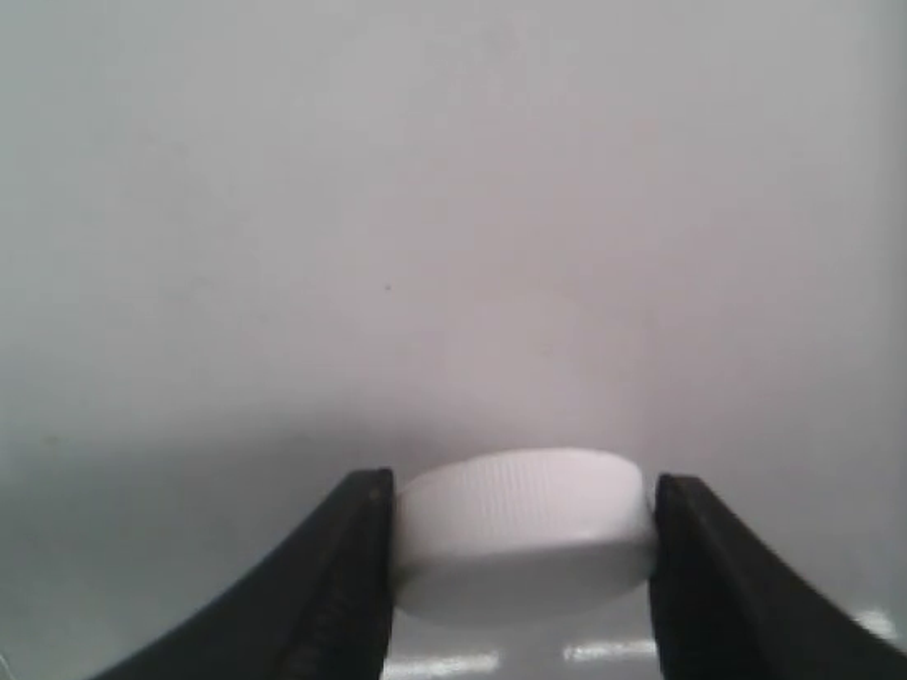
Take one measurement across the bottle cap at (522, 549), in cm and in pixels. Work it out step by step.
Physical size: about 2.1 cm
Endpoints: (508, 451), (533, 622)
Size in pixels = sqrt((533 - 508)^2 + (622 - 451)^2) = 173 px
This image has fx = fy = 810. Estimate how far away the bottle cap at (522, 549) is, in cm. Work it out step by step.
Depth = focal length * physical size / size in pixels = 810 * 2.1 / 173 = 9.8 cm
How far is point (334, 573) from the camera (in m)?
0.089
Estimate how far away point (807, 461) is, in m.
0.131
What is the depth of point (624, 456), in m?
0.133
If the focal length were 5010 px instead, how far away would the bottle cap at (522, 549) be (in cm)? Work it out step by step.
Depth = focal length * physical size / size in pixels = 5010 * 2.1 / 173 = 60.8 cm
